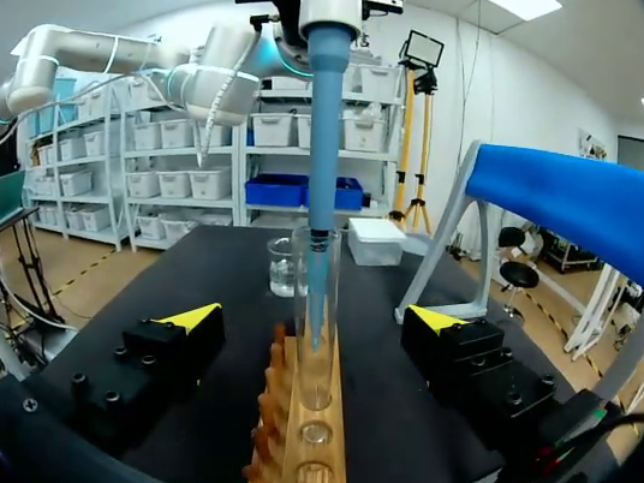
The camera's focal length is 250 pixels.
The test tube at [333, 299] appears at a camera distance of 11 centimetres.
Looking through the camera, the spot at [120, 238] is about 198 centimetres away.
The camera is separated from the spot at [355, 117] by 154 centimetres.
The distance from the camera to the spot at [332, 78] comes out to 8 centimetres.
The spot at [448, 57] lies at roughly 182 centimetres from the camera.
